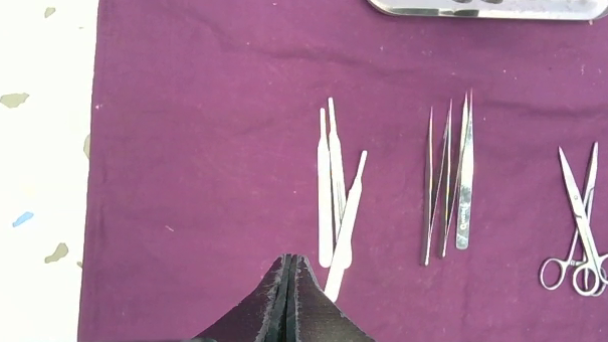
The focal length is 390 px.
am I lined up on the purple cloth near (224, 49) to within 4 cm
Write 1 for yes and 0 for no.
0

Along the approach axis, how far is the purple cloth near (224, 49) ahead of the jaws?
Around 0.20 m to go.

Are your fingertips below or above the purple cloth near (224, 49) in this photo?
The fingertips appear below the purple cloth near (224, 49) in the photo.

